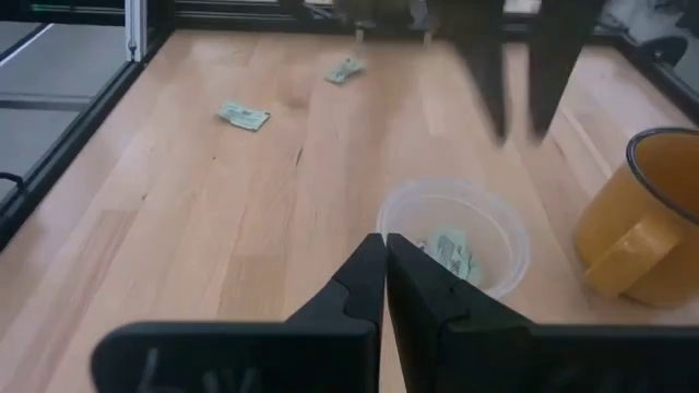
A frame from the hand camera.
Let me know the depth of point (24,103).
Depth: 70.0 in.
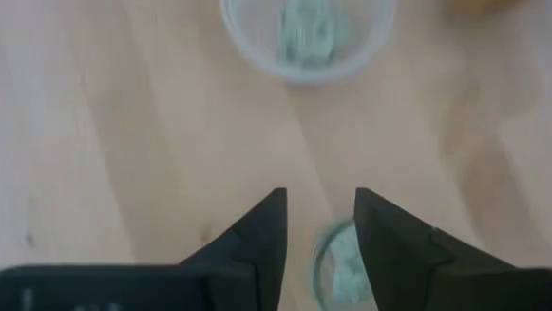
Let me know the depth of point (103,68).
Depth: 8.9 in.
